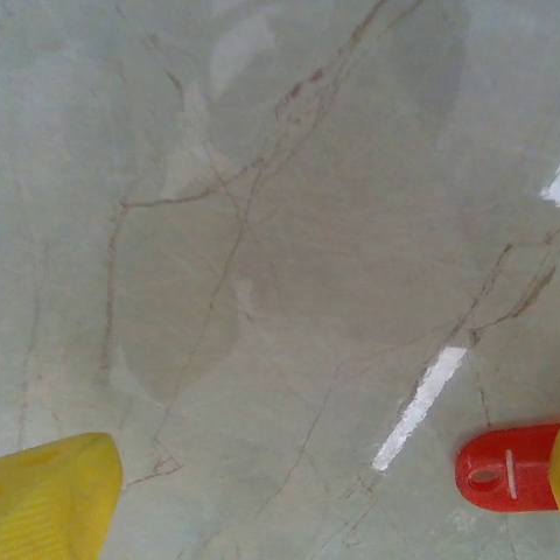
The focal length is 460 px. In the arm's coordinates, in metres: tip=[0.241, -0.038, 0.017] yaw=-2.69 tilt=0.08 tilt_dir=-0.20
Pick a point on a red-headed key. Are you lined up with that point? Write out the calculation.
Red-headed key: pixel (512, 473)
Spot straight below the gripper: (335, 425)
Error right in the picture ≈ 0.038 m
Error up in the picture ≈ -0.008 m
Picture right, in the arm's axes = (cos(yaw), sin(yaw)) = (cos(-2.69), sin(-2.69)) = (-0.900, -0.436)
Picture up, in the arm's axes = (-sin(yaw), cos(yaw)) = (0.436, -0.900)
Move = error right × picture right + error up × picture up = 0.038 × (-0.900, -0.436) + (-0.008) × (0.436, -0.900) = (-0.038, -0.009) m
Target = tip + move = (0.241, -0.038) + (-0.038, -0.009) = (0.203, -0.047) m
Length of the move = √((-0.038)² + (-0.009)²) = 0.039 m
Lined up (within 0.02 m)? 0.039 ≥ 0.02, so no
